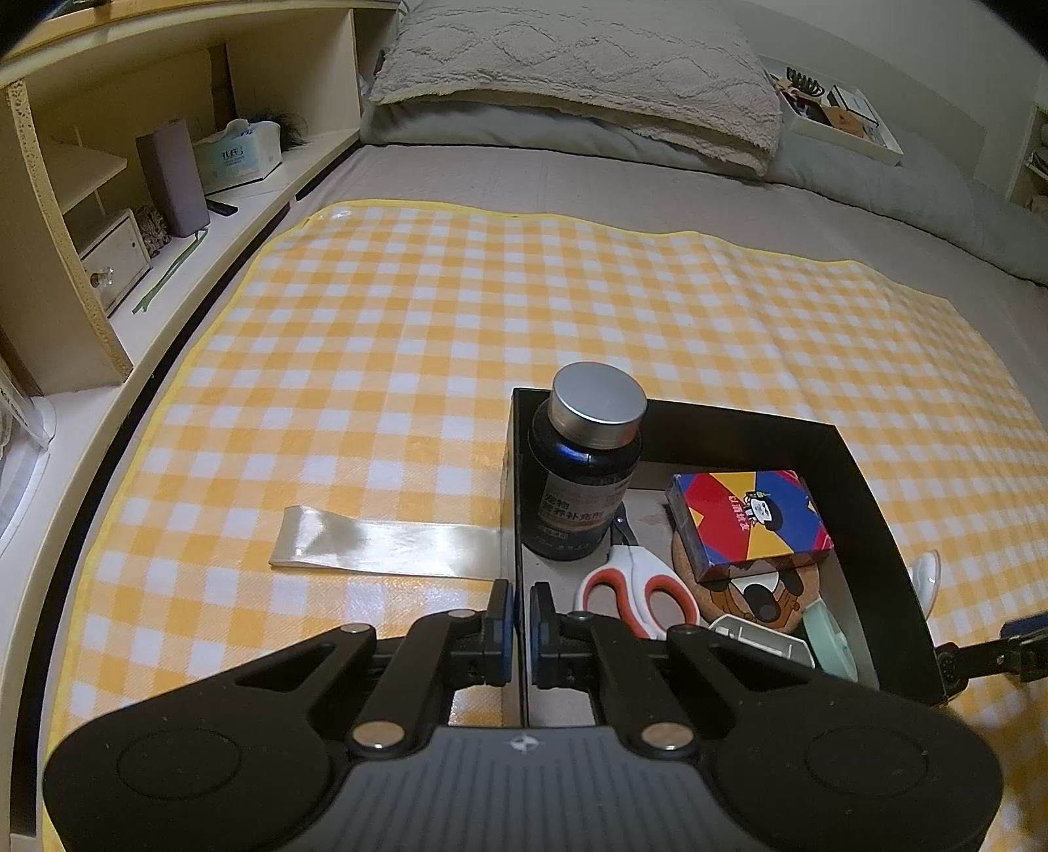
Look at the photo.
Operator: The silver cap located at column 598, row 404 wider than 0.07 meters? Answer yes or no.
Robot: no
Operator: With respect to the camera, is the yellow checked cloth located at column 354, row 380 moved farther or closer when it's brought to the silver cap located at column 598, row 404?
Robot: closer
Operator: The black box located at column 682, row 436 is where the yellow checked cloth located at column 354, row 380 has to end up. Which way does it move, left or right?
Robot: right
